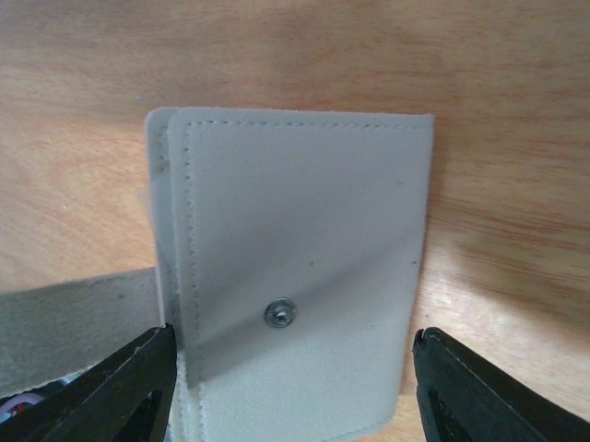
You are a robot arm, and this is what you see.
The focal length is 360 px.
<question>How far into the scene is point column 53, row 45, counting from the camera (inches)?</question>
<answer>about 8.1 inches</answer>
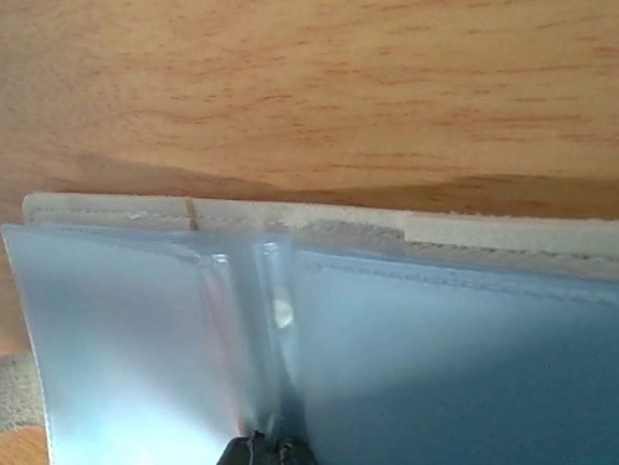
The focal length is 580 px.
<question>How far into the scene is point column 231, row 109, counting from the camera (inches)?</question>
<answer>about 3.5 inches</answer>
